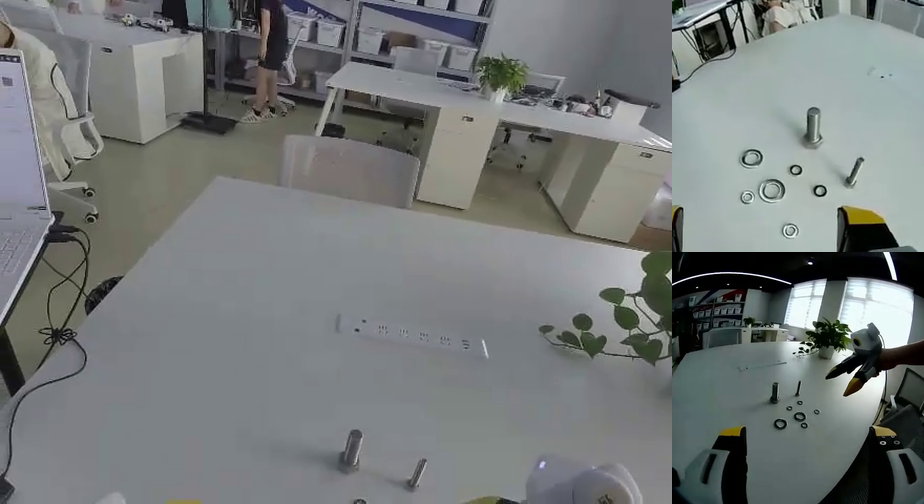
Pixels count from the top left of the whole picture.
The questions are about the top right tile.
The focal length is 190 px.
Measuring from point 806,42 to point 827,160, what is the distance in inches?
19.31

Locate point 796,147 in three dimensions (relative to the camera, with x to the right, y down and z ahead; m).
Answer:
(-0.002, 0.035, 0.306)

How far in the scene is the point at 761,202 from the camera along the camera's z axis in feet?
0.783

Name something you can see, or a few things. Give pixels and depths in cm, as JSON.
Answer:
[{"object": "large bolt", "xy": [814, 126], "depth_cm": 27.1}, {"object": "washers", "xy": [770, 191], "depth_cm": 25.0}, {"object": "small bolt", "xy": [853, 173], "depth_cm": 23.1}]

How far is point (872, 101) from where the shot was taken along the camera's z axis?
384 millimetres

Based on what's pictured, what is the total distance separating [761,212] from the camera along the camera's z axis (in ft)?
0.752

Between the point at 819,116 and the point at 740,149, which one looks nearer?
the point at 819,116

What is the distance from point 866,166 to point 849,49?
43.8 centimetres

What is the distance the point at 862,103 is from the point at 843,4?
3359 millimetres

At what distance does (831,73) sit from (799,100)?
14.1cm

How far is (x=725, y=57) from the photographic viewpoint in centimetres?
58.6

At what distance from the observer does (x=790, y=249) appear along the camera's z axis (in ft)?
0.638

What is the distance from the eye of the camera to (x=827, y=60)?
1.696ft

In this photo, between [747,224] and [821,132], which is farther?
[821,132]

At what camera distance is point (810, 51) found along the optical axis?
1.855ft

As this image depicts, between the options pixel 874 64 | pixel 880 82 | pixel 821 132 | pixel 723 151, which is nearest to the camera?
pixel 723 151

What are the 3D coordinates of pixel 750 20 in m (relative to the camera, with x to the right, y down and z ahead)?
(-0.467, -1.208, 1.849)

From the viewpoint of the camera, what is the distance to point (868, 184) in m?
0.256
